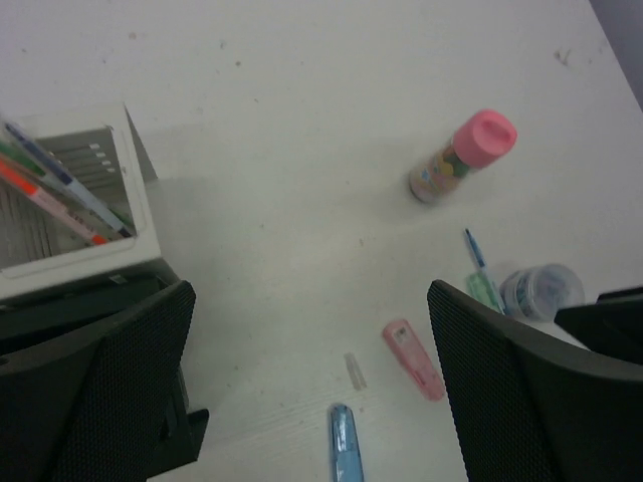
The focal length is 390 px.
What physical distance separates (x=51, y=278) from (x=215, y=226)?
0.169 m

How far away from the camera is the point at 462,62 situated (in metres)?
0.491

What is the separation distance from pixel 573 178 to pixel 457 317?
471mm

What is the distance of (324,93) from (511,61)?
26.8 cm

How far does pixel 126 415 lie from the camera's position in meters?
0.096

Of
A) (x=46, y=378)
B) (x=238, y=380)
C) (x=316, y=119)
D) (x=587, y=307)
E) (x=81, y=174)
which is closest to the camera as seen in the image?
(x=46, y=378)

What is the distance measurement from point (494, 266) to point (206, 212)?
0.311m

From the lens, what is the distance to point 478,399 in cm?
10.2

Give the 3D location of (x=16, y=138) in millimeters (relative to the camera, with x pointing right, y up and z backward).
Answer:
(-179, 61, -223)

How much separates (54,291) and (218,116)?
24.3 cm

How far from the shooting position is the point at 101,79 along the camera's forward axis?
0.383m

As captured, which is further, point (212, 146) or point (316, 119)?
point (316, 119)

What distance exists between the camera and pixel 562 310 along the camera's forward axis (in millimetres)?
259

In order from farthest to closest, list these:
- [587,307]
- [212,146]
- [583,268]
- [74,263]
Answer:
[583,268]
[212,146]
[587,307]
[74,263]

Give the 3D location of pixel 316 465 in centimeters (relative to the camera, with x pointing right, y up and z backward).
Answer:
(-1.0, -19.6, -34.5)

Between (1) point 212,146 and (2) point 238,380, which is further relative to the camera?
(1) point 212,146

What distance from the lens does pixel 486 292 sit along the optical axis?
1.351 feet

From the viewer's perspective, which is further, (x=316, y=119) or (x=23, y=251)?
(x=316, y=119)

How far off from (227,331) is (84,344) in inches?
11.10

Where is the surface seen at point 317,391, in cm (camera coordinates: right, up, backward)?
(-0.9, -13.5, -36.0)

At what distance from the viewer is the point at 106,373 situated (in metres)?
0.088

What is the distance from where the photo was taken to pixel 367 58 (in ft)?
1.508

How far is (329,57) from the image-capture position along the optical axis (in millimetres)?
448
